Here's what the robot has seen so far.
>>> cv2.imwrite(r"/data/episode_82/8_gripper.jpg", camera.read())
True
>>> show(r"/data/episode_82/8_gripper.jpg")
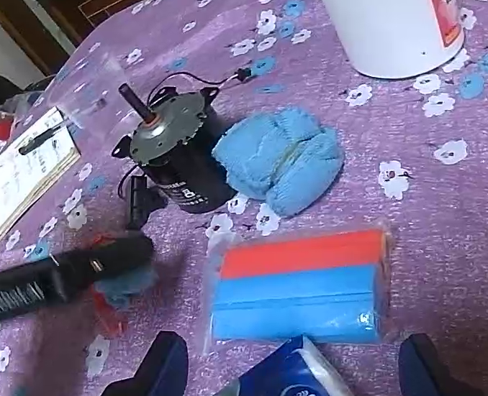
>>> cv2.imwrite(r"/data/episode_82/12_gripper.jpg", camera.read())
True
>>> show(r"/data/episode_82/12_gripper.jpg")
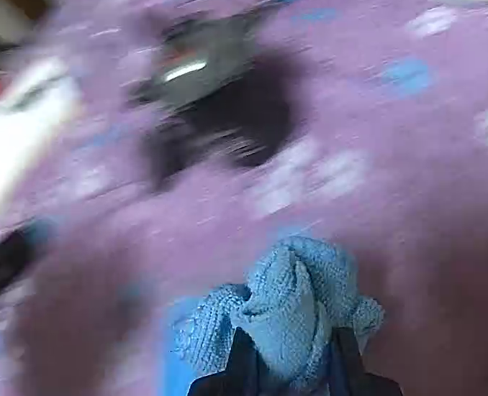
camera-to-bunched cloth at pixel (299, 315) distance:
11.3 cm.
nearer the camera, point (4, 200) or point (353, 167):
Point (353, 167).
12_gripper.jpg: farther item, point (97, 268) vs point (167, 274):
Point (97, 268).
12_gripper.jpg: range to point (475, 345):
12.7 cm.
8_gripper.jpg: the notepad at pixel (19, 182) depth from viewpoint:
47.0 cm.
